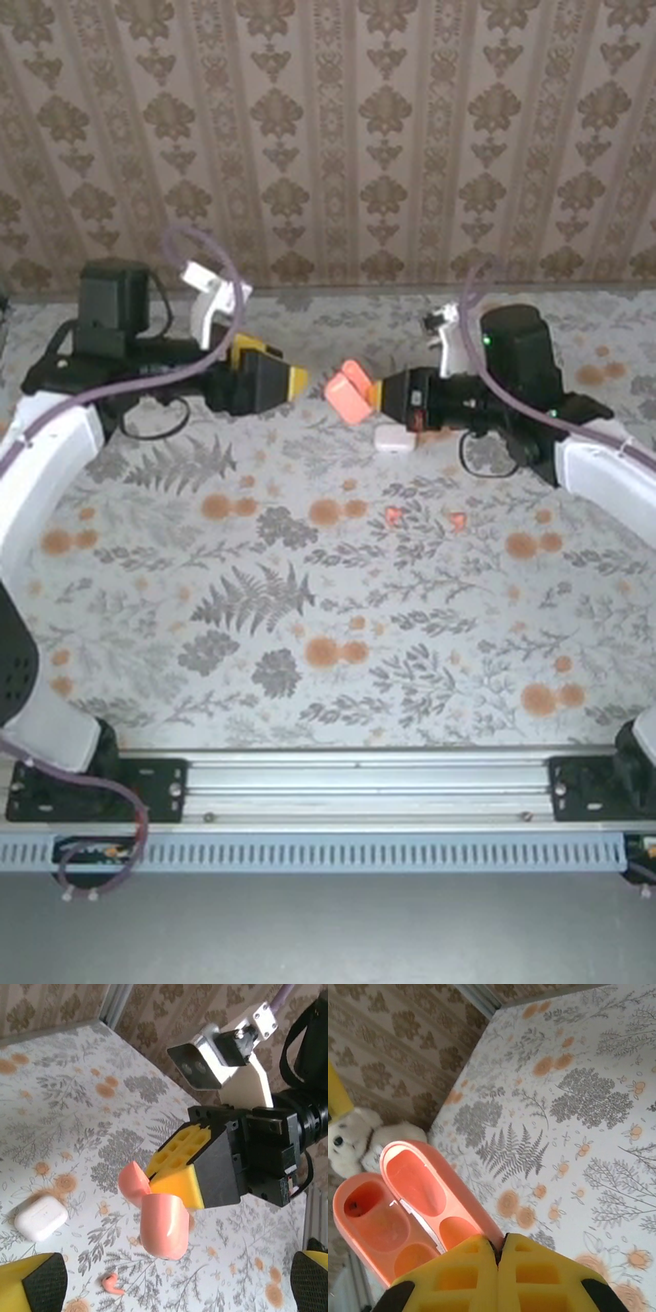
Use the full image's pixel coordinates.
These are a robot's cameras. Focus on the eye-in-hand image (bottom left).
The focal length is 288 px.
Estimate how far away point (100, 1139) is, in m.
0.498
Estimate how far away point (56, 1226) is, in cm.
35.6
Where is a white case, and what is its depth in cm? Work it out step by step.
Position in the image: (40, 1217)
Opposite edges: (29, 1206), (54, 1231)
Apparent size = √((54 - 29)² + (1231 - 1206)²) = 35 px
Real size ≈ 4.3 cm
Depth = focal length × real size / apparent size = 288 × 4.3 / 35 = 35.4 cm
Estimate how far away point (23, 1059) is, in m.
0.515
